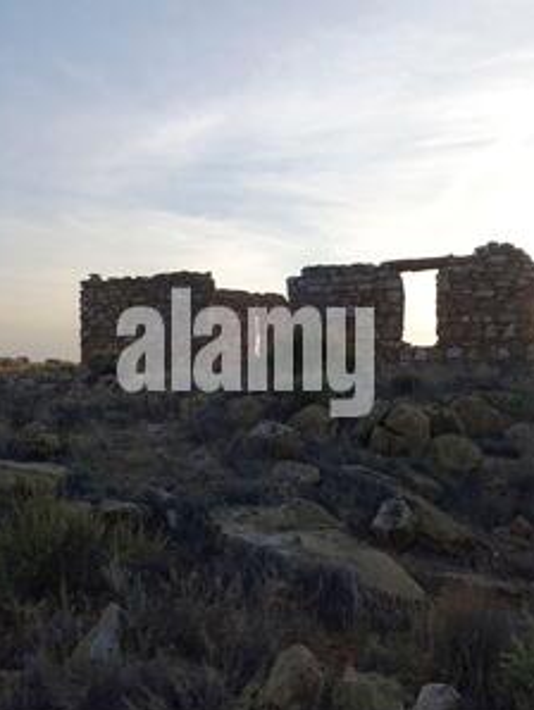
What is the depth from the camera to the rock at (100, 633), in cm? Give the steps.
Edge pixels: (119, 605), (79, 660)
True size parallel to the image plane ≈ 33.0 cm
Size in the image = √((119 - 79)² + (660 - 605)²) = 68 px
Focal length ≈ 920 px
Depth = focal length × true size / size in the image = 920 × 33.0 / 68 = 446.5 cm
